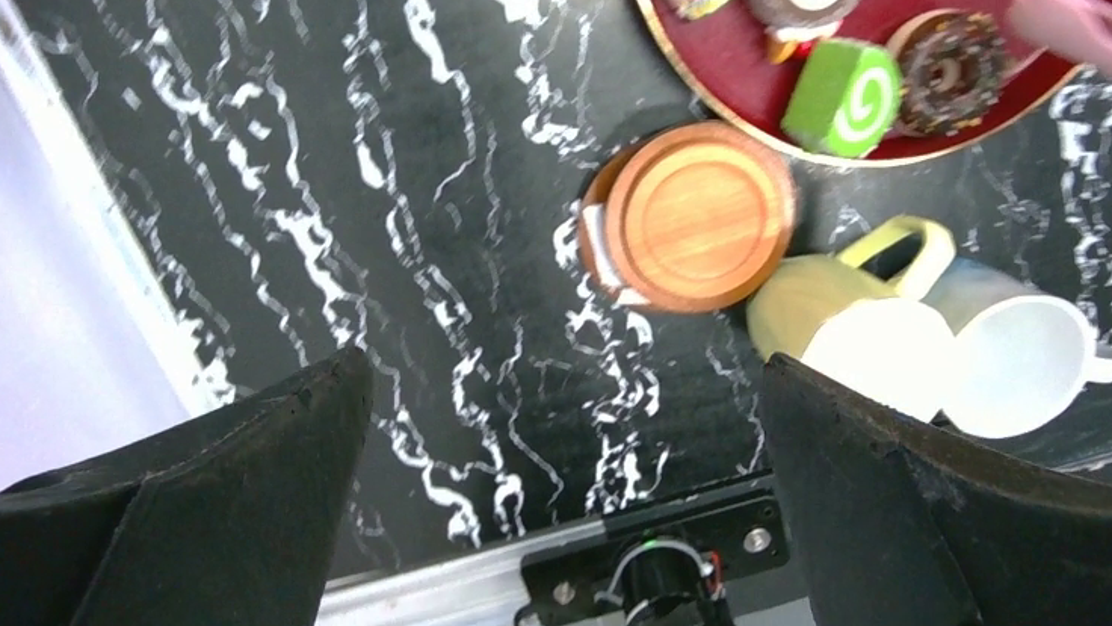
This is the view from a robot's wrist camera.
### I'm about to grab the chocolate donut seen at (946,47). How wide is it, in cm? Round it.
roughly 6 cm

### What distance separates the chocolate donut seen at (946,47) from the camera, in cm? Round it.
roughly 35 cm

